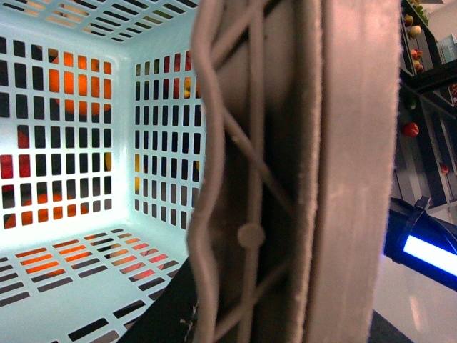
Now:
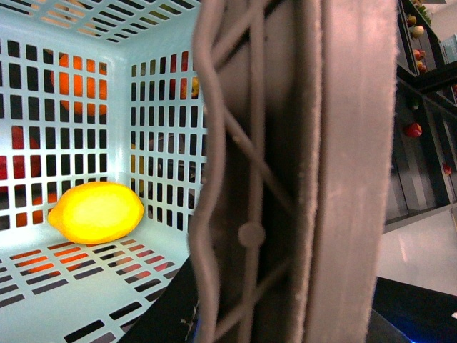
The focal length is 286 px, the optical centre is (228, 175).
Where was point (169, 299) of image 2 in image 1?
on the gripper
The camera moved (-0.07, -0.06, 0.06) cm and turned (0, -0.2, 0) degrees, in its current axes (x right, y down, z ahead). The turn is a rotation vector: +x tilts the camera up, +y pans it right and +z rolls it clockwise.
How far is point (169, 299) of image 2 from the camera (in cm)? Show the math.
In image 1: it moves with the camera, so can't triangulate
Estimated depth: about 7.3 cm
